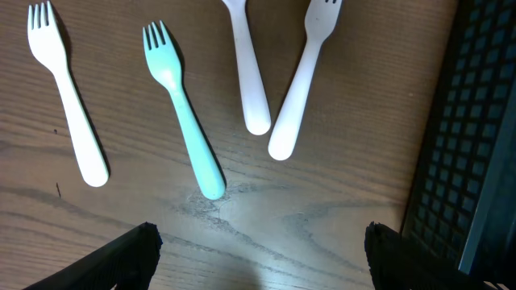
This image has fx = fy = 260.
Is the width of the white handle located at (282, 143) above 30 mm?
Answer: No
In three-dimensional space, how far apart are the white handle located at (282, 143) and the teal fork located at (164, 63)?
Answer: Approx. 119 mm
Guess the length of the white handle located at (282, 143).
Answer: Approx. 103 mm
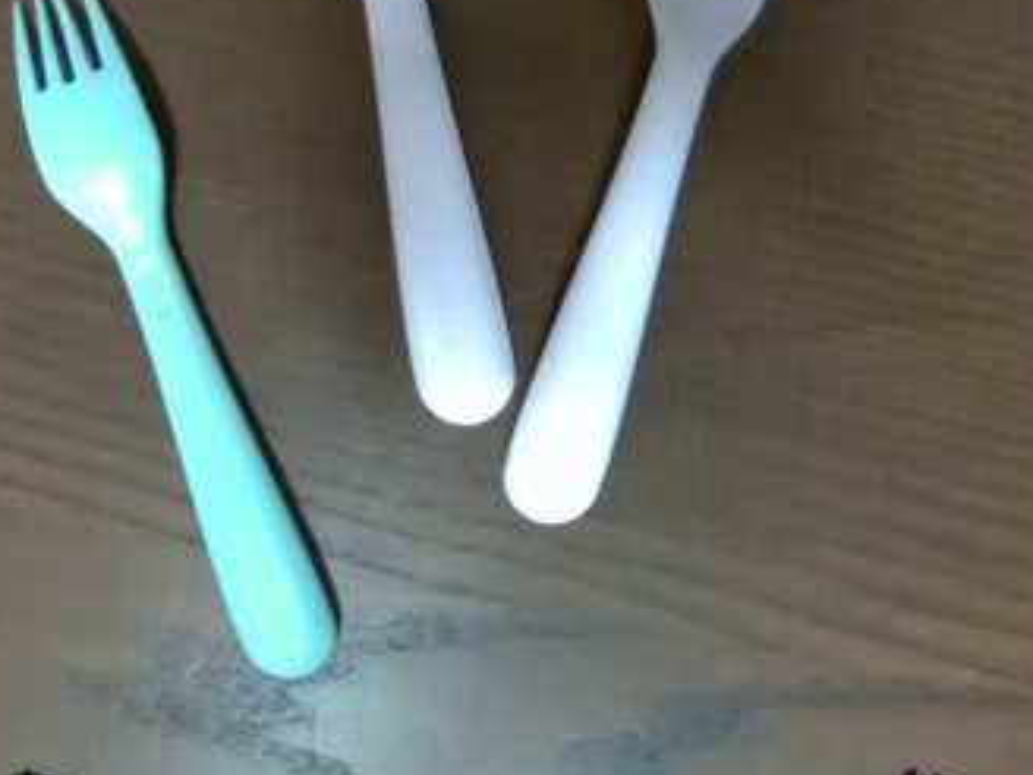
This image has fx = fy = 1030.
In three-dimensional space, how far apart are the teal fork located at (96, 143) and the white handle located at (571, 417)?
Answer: Approx. 116 mm
